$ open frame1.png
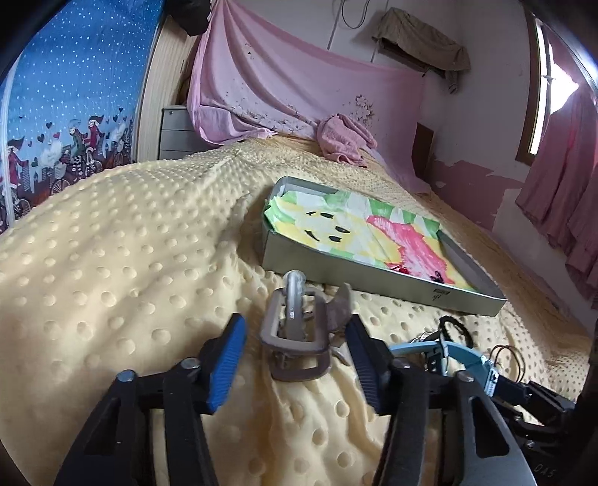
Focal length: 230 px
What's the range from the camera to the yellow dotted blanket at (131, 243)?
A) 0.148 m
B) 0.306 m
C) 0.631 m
A
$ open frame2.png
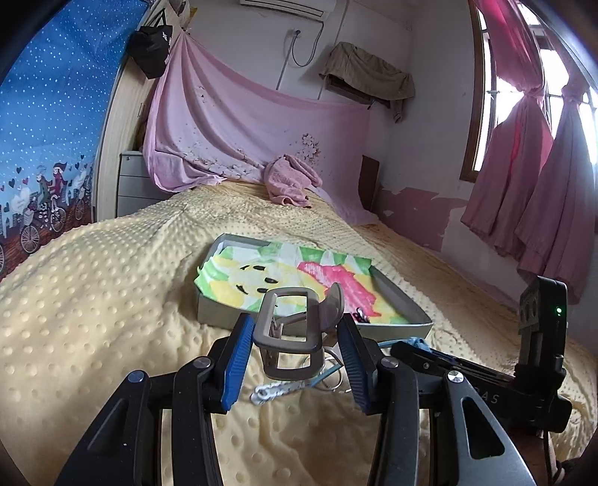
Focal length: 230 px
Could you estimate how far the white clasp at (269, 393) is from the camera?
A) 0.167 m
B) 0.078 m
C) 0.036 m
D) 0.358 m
A
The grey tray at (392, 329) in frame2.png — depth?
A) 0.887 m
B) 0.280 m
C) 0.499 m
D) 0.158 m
B
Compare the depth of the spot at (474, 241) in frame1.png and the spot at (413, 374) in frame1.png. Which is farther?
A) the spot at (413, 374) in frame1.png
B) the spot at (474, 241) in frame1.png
B
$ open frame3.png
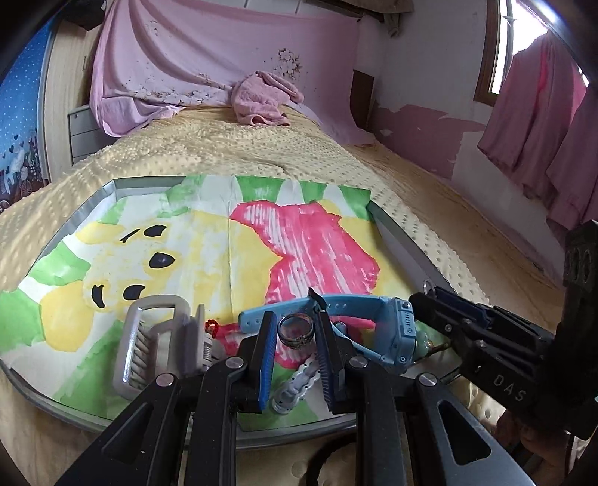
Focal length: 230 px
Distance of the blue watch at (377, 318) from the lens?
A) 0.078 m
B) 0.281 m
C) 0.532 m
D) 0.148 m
D
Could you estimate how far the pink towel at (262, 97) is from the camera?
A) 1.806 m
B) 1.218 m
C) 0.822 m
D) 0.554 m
C
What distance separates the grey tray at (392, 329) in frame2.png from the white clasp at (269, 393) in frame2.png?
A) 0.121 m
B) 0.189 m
B
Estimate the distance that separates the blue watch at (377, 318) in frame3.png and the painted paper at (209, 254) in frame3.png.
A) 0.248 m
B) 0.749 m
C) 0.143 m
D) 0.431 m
C
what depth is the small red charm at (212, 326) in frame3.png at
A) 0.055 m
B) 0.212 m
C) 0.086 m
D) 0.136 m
D
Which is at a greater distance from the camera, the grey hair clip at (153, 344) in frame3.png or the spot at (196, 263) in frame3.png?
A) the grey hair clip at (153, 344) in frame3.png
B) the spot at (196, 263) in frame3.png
B
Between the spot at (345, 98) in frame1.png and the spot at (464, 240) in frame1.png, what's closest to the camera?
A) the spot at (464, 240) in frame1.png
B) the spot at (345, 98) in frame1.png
A
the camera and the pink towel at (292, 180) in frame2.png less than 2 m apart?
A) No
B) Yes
B
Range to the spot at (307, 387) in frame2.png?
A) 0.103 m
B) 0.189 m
B
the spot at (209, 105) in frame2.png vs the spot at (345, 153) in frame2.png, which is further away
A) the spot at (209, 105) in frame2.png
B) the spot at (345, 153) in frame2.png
B
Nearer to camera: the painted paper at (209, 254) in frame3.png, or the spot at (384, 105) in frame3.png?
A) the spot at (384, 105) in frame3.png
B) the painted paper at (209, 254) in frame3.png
B
